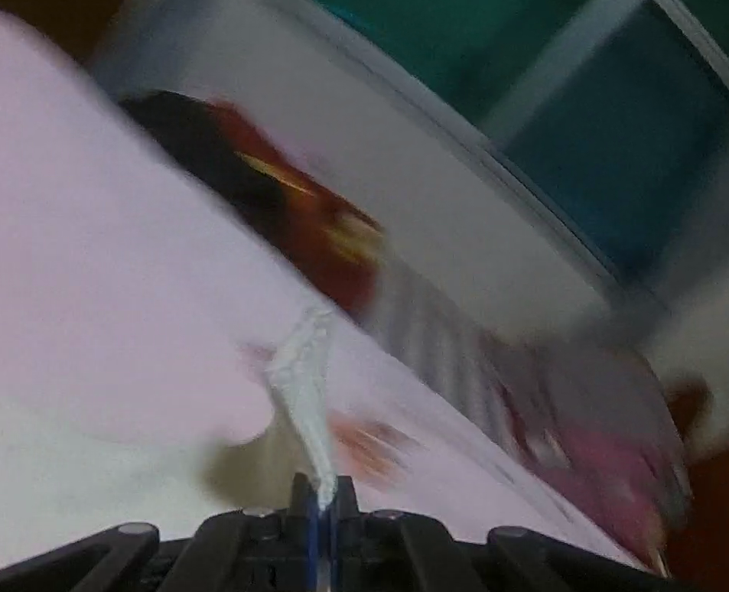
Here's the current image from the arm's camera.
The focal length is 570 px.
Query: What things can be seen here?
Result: A dark gripper, a pale surface, a bunched white piece of material, several blurry fabric-like items, a pale wall and a window-like frame with dark green and teal panes.
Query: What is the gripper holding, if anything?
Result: It is pinching a piece of thin white material that looks like cloth or tissue.
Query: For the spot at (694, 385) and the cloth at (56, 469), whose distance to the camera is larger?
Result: spot at (694, 385)
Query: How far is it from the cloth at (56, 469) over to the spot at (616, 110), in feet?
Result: 6.4
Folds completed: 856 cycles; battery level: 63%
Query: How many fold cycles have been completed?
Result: 856 cycles
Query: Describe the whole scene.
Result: The view is tilted and blurry, looking across a pale pinkish-white surface with the dark gripper at the bottom edge. Beyond the surface are colourful, fabric-like items in black, red, grey and pink. Behind them is a pale wall with a framed area of dark green and teal panes above.
